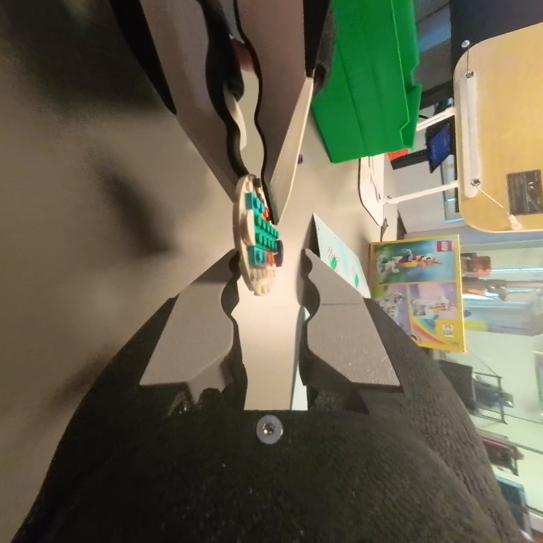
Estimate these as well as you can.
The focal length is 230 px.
<question>Say the depth of the spot at pixel (5, 420). In m, please. Just the number.</question>
<answer>0.088</answer>
<question>What's the depth to the spot at pixel (458, 358), in m? Just the number.</question>
<answer>4.559</answer>
<question>Could you check which is nearer to the camera, the spot at pixel (134, 2) or the spot at pixel (403, 377)?</question>
<answer>spot at pixel (403, 377)</answer>
<question>What's the camera depth reading for the spot at pixel (464, 100), in m? Just the number.</question>
<answer>0.385</answer>
<question>I need to know: is the spot at pixel (517, 313) nearer the camera than the spot at pixel (33, 232) is?</question>
<answer>Nope.</answer>
<question>Length of the straight line joining the spot at pixel (5, 420) and the spot at pixel (458, 358), in m? Just the number.</question>
<answer>6.133</answer>
